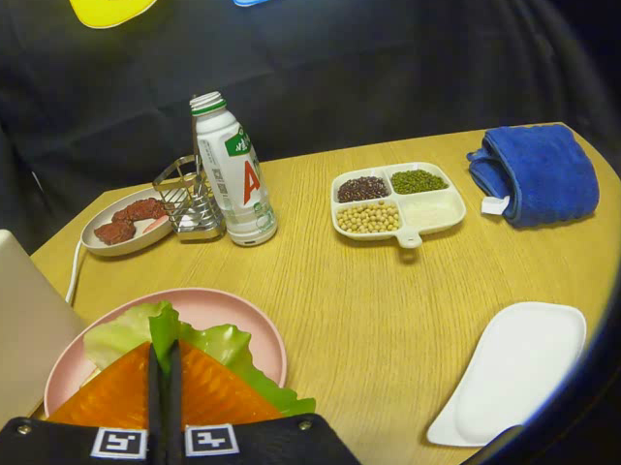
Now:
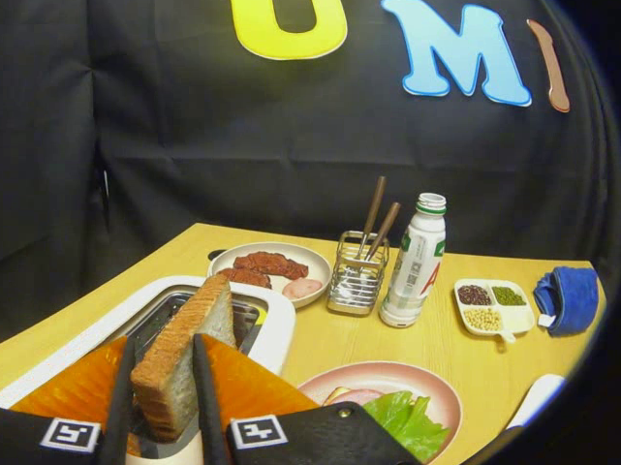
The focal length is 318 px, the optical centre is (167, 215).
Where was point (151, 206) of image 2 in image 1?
[71, 189]
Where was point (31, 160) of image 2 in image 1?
out of view
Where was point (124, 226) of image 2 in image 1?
[63, 213]
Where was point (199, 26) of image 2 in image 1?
[49, 22]
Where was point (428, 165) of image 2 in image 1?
[288, 65]
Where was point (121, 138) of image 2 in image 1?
[30, 139]
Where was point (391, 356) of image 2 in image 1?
[228, 281]
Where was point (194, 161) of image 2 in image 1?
[87, 139]
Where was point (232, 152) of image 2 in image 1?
[112, 120]
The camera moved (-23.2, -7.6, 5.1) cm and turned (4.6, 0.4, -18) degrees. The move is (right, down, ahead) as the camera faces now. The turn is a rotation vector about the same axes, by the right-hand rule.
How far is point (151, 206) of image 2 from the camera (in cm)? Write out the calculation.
Match in image 1: (71, 189)
Lens distortion: small
With the camera's turn undone = (71, 189) rotated by (-4.6, -0.4, 18) degrees = (78, 186)
Disparity in x = 78 - 151 = -73 px
Pixels from centre = 78 - 167 = -89 px
Depth = (focal length * move right - pixels from centre * move ahead) / disparity = (318 * (-23.2) - (-89) * 5.1) / (-73) = (-7377.6 - (-453.9)) / (-73) = -6923.7 / (-73) = 94.8 cm
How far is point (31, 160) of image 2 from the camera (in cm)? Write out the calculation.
Match in image 1: out of view, so can't triangulate
Estimated depth ~ 84.3 cm
